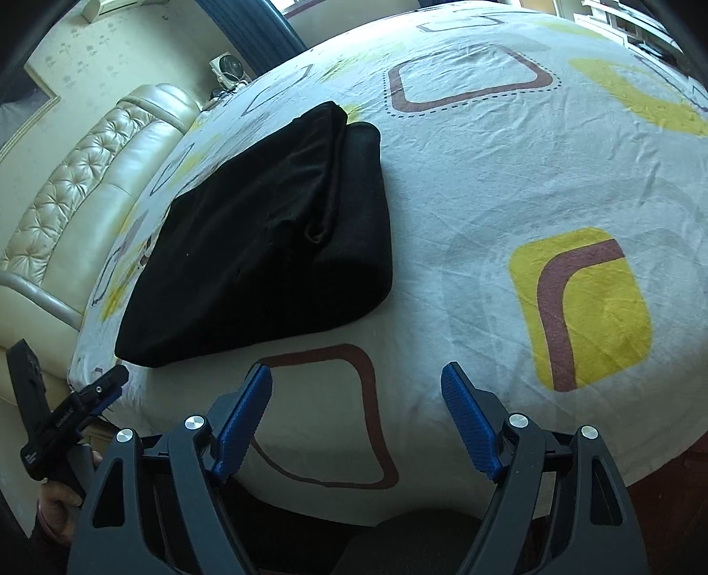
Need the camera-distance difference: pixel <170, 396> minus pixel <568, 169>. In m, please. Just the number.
0.072
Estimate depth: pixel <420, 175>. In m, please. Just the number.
0.181
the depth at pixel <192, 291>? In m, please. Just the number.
0.168
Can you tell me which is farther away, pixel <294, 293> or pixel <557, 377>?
pixel <294, 293>
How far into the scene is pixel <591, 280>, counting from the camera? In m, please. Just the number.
0.100
